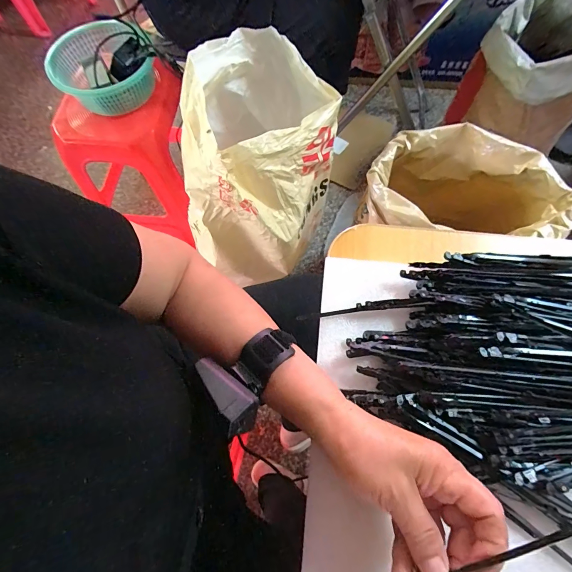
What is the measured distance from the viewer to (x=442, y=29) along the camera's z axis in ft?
3.995

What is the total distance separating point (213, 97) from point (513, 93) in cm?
77.8

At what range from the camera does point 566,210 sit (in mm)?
615

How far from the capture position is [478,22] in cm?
120.0

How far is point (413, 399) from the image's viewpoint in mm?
274

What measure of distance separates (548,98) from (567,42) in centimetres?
33.3

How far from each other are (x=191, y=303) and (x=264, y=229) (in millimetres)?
364

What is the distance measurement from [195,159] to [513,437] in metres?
0.557

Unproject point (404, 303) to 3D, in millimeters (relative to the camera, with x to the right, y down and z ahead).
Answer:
(116, 17, 325)

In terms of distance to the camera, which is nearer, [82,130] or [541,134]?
[82,130]

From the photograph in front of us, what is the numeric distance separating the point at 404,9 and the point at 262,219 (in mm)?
1073

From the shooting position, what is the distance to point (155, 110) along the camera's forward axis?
0.831m

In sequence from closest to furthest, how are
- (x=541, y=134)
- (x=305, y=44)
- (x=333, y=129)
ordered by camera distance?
1. (x=333, y=129)
2. (x=305, y=44)
3. (x=541, y=134)

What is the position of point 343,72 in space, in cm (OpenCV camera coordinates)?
(17.8, -65.7, 102.9)

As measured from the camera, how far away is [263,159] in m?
0.591

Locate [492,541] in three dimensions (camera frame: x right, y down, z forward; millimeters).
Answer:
(128, 158, 203)

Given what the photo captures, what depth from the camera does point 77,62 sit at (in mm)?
839

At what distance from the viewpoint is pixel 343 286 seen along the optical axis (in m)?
0.351

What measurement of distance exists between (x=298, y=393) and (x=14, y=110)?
1911 millimetres

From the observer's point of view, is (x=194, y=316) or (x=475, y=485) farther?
(x=194, y=316)

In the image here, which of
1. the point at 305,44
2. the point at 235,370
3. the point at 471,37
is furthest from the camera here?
the point at 471,37

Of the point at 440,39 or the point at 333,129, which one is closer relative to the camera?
the point at 333,129

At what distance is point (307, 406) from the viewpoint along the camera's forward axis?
0.866ft
